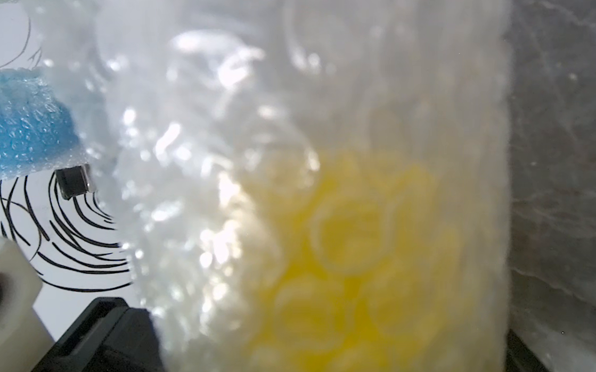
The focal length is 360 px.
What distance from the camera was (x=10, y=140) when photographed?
316 mm

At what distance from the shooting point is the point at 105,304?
0.610 ft

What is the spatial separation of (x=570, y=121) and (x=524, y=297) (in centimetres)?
5.1

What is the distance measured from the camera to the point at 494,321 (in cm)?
7.2

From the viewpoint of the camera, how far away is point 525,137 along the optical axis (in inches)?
3.41

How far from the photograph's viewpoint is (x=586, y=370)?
91 mm

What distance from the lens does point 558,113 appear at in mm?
78

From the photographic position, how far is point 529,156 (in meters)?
0.087

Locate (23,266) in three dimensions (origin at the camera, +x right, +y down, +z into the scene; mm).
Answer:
(-85, 22, 131)

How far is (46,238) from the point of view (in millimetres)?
661

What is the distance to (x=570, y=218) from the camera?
8.3cm

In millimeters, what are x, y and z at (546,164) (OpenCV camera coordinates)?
(65, -5, 84)

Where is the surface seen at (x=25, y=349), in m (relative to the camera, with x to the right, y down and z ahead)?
(-0.093, 0.052, 0.148)

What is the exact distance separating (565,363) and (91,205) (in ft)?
2.368

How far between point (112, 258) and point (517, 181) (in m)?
0.742

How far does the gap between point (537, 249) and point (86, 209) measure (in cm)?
72.2
